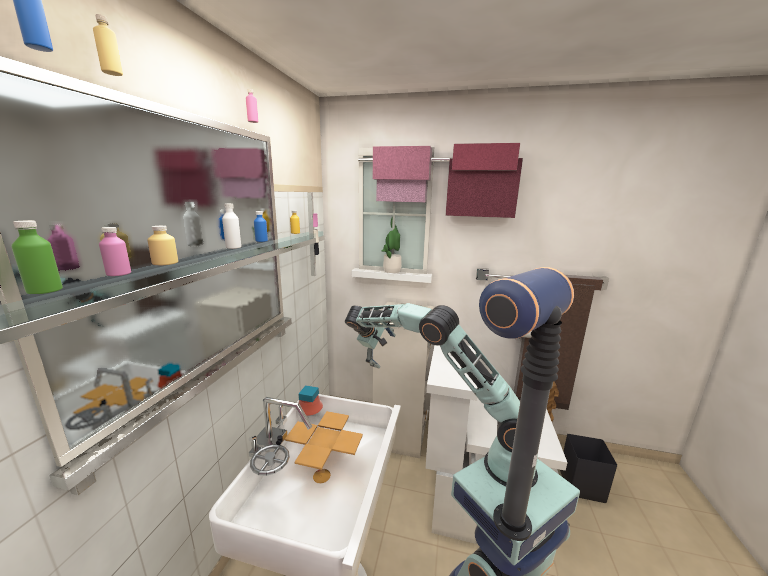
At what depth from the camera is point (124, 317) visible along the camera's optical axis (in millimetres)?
1020

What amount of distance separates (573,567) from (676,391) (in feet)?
4.475

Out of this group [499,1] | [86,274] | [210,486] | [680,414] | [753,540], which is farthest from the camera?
[680,414]

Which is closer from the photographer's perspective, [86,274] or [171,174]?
[86,274]

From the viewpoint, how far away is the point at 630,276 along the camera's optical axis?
205.1 cm

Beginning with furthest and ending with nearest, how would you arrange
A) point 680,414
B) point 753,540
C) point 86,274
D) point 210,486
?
point 680,414
point 753,540
point 210,486
point 86,274

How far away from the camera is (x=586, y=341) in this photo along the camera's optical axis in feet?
7.301

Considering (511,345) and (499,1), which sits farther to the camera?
(511,345)

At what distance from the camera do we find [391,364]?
214.7 centimetres

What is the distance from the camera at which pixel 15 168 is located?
74.4cm

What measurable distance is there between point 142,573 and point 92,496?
0.450m

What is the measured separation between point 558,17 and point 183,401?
6.541 feet

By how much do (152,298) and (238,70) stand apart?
3.503ft

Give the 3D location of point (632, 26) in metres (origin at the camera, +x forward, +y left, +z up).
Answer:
(1.214, -0.946, 0.996)

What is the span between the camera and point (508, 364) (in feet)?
7.886

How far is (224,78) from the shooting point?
134.9cm

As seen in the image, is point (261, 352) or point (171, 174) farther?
point (261, 352)

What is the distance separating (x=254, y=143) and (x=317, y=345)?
151.4cm

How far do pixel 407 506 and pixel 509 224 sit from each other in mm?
1903

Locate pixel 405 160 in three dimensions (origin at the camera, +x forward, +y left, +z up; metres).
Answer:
(2.027, -0.137, 0.811)

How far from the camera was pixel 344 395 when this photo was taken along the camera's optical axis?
9.311 feet

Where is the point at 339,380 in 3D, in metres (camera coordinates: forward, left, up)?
(2.806, 0.392, -0.814)

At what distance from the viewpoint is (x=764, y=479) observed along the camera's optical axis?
1.687 m
